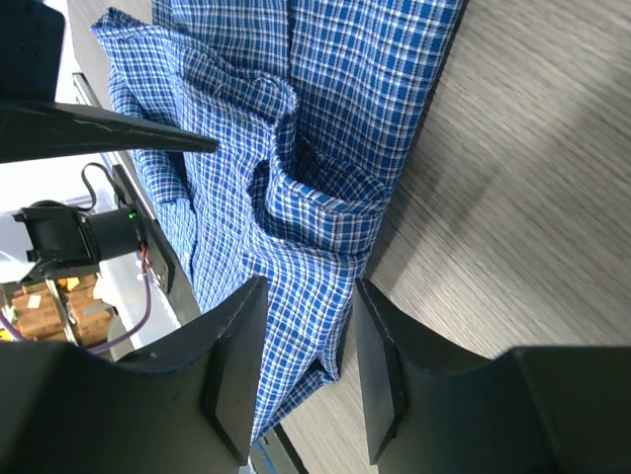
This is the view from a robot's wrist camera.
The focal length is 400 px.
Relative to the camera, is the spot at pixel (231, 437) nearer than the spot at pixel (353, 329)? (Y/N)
Y

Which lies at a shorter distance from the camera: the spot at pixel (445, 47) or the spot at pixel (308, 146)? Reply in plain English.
I'd say the spot at pixel (445, 47).

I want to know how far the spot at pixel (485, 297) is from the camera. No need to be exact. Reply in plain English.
It's 157 millimeters away.

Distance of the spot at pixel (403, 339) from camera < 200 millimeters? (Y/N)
Y

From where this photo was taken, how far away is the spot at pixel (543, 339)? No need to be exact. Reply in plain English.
Around 143 millimeters.

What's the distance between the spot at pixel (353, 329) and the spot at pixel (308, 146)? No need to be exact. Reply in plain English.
Approximately 108 millimeters.

